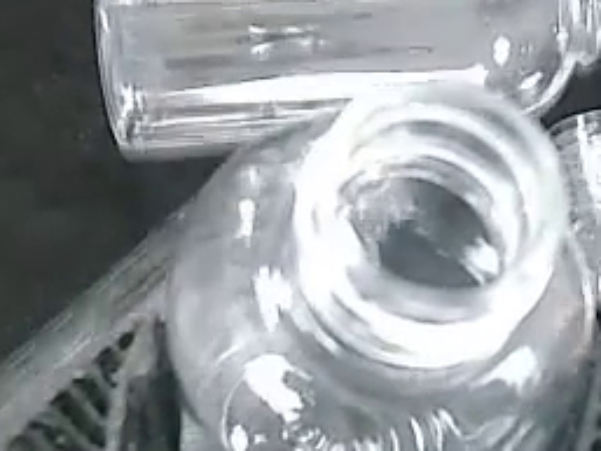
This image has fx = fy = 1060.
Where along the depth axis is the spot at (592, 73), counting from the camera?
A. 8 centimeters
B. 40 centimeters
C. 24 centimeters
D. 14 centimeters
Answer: C.
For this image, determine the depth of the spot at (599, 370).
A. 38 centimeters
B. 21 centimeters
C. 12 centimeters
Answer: C.
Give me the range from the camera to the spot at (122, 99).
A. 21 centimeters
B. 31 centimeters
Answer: A.
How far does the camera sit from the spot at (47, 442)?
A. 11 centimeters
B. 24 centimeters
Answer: A.
